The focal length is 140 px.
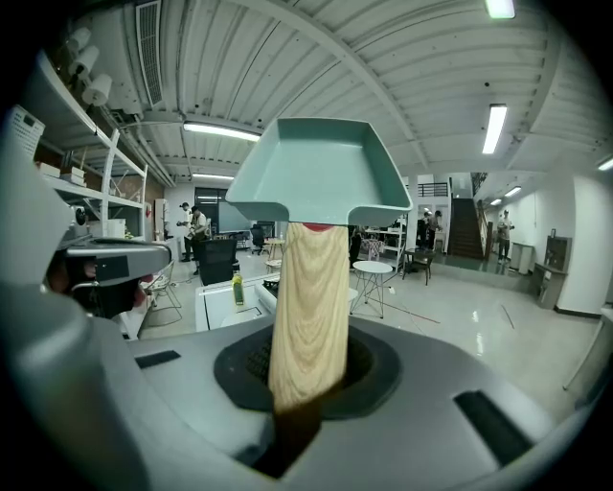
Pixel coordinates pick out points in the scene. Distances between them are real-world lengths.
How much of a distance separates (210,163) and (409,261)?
18.638ft

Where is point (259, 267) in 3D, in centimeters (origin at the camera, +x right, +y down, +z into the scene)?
(-140.3, 69.9, 378.8)

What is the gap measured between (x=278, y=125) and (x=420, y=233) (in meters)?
5.05

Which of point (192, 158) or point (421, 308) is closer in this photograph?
point (421, 308)

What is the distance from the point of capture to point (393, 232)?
3.38 m

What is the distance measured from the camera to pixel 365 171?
0.18 metres

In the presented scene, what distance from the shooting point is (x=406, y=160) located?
2.97m

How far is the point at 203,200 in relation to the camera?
455.0cm

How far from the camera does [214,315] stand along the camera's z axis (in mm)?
528

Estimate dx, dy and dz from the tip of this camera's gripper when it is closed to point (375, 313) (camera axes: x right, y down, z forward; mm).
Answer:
(904, 935, 1677)

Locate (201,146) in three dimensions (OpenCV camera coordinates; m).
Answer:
(-2.466, -2.151, 2.471)

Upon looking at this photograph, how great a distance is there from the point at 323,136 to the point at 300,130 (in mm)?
39

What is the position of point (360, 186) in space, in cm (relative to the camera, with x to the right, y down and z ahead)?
(6.0, -6.6, 16.3)

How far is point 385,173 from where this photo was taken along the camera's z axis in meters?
0.15

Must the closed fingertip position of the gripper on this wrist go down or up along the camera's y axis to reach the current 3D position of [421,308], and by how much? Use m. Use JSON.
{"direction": "down", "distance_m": 0.966}

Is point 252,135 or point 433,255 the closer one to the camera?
point 252,135

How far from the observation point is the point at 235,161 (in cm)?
353.0

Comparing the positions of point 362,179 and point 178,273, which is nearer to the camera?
point 362,179

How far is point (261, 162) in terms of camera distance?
16.5cm

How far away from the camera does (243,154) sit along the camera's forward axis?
3.17m

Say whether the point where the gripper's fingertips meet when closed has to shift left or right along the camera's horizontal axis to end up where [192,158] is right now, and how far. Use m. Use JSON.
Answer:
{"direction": "left", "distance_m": 3.148}

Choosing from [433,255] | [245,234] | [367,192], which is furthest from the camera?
[245,234]

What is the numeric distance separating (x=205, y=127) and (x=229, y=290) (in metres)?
2.15

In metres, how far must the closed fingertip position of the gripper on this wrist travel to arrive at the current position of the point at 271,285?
0.64

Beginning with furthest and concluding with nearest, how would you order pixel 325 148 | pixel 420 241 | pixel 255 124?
pixel 420 241
pixel 255 124
pixel 325 148

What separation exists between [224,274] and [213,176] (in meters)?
3.37

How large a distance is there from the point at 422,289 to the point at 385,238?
5.677 ft
